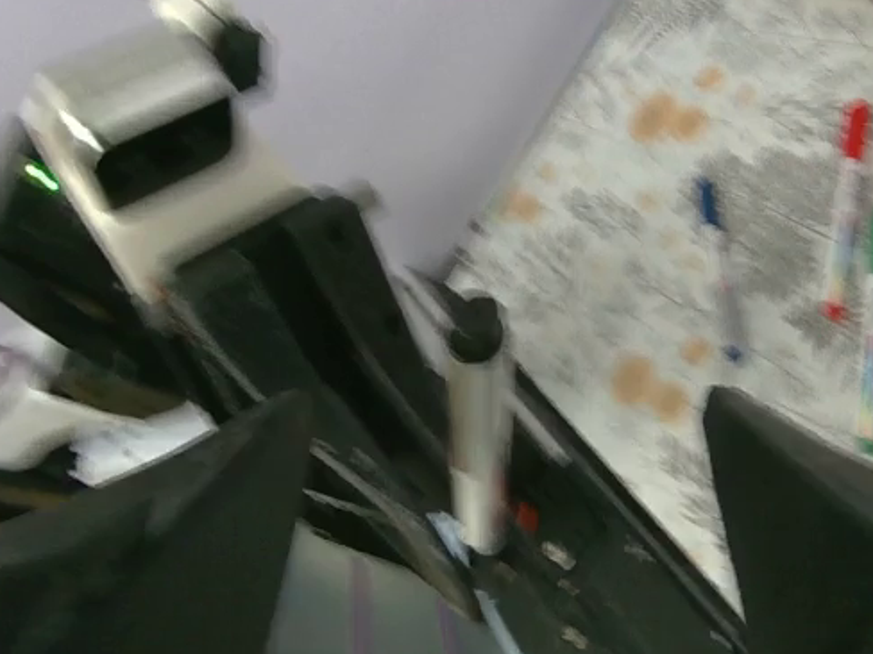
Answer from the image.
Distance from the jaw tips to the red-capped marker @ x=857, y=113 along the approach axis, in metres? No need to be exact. Estimated 0.32 metres.
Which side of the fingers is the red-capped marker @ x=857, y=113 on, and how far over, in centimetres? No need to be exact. Close to 21 centimetres right.
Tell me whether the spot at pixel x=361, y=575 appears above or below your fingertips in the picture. In the picture, the spot at pixel x=361, y=575 is below the fingertips.
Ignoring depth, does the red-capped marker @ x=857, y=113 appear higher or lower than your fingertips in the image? In the image, the red-capped marker @ x=857, y=113 appears higher than the fingertips.
